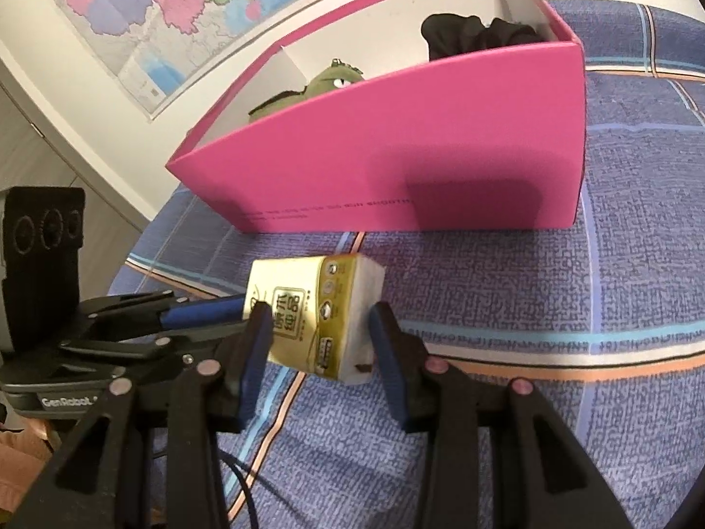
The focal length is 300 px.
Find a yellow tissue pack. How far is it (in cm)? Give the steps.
Pixel: (311, 300)
Opposite edges: (303, 372), (318, 255)
Size in pixels = sqrt((318 - 303)**2 + (372 - 255)**2) = 118 px
True size ~ 4.9 cm
Depth = focal length * true size / size in pixels = 300 * 4.9 / 118 = 12.5 cm
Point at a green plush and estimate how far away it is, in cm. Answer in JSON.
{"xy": [327, 75], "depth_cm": 25.1}
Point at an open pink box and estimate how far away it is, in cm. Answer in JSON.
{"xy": [404, 148], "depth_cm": 10.4}
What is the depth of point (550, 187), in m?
0.090
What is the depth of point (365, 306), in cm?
11.3
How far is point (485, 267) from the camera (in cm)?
12.3
